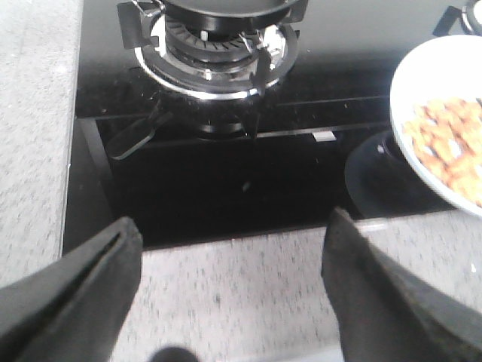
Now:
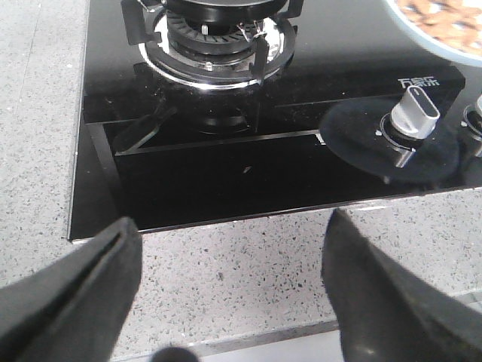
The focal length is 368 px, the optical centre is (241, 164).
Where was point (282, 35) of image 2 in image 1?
[284, 40]
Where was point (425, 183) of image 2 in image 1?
[425, 201]
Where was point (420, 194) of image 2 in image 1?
[421, 212]
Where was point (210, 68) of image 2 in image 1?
[209, 76]
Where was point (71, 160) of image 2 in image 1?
[63, 172]
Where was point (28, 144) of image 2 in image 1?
[19, 154]
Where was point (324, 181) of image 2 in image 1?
[325, 198]
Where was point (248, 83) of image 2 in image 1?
[248, 92]
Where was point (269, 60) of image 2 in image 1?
[270, 69]
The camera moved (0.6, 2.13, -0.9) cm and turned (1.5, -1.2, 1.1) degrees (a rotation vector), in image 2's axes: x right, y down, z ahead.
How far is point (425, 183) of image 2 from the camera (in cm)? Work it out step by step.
Same point in image 1: (425, 201)
Lens distortion: small
Corrected for the turn = (425, 201) rotated by (-1.5, 1.2, -1.1) degrees = (436, 208)
Disparity in y = 208 - 183 = 25 px
Pixels from centre = 208 - 164 = 44 px
Depth = (focal length * move down - pixels from centre * move ahead) / disparity = (368 * 2.13 - 44 * (-0.9)) / 25 = (783.84 - (-39.6)) / 25 = 823.44 / 25 = 32.9 cm
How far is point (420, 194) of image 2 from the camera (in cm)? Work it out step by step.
Same point in image 1: (421, 212)
Lens distortion: small
Corrected for the turn = (421, 212) rotated by (-1.5, 1.2, -1.1) degrees = (432, 219)
Disparity in y = 219 - 194 = 25 px
Pixels from centre = 219 - 164 = 55 px
Depth = (focal length * move down - pixels from centre * move ahead) / disparity = (368 * 2.13 - 55 * (-0.9)) / 25 = (783.84 - (-49.5)) / 25 = 833.34 / 25 = 33.3 cm
